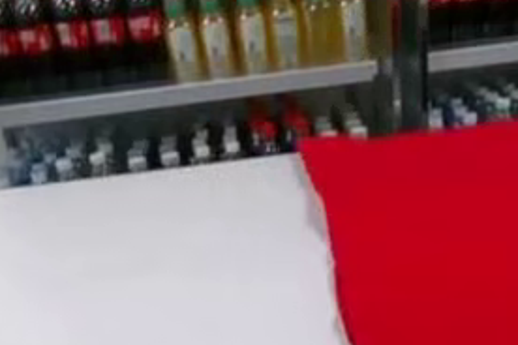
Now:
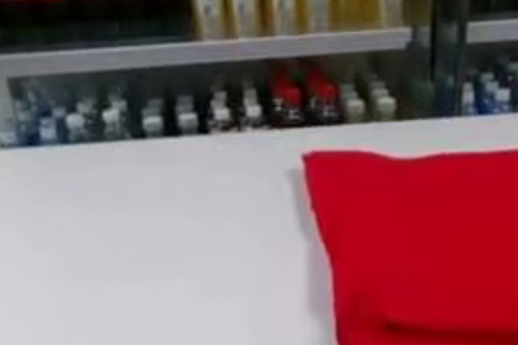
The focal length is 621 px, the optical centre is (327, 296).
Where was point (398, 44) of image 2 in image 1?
[366, 76]
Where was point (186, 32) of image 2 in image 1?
[165, 77]
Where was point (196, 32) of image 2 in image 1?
[173, 77]
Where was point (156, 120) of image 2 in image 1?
[141, 160]
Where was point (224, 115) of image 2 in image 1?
[204, 152]
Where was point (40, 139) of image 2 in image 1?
[31, 182]
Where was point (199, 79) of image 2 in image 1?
[183, 119]
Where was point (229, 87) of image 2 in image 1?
[211, 125]
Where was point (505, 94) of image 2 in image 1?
[473, 118]
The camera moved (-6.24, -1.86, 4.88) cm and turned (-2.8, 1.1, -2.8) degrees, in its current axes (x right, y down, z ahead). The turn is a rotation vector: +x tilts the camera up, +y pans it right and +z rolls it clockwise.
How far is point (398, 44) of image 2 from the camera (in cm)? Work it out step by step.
Same point in image 1: (366, 76)
Lens distortion: small
Without the rotation = (366, 76) rotated by (2.8, -1.1, 2.8) degrees = (366, 43)
Shift in x = 366 - 398 = -32 px
Pixels from centre = 366 - 327 = 39 px
Depth = (focal length × move right - pixels from centre × move ahead) / shift = (621 × (-6.24) - 39 × 4.88) / (-32) = (-3875.04 - 190.32) / (-32) = -4065.36 / (-32) = 127.0 cm
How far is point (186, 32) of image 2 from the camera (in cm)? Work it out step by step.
Same point in image 1: (165, 77)
Lens distortion: small
Without the rotation = (165, 77) rotated by (2.8, -1.1, 2.8) degrees = (161, 33)
Shift in x = 161 - 186 = -25 px
Pixels from centre = 161 - 327 = -166 px
Depth = (focal length × move right - pixels from centre × move ahead) / shift = (621 × (-6.24) - (-166) × 4.88) / (-25) = (-3875.04 - (-810.08)) / (-25) = -3064.96 / (-25) = 122.6 cm
